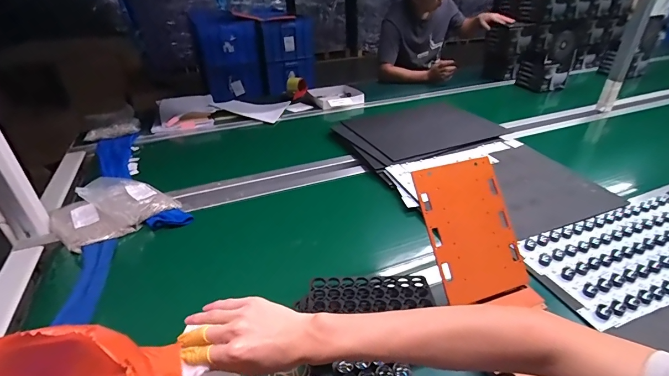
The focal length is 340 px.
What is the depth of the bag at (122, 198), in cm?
85.5
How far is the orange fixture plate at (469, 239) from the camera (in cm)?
59.6
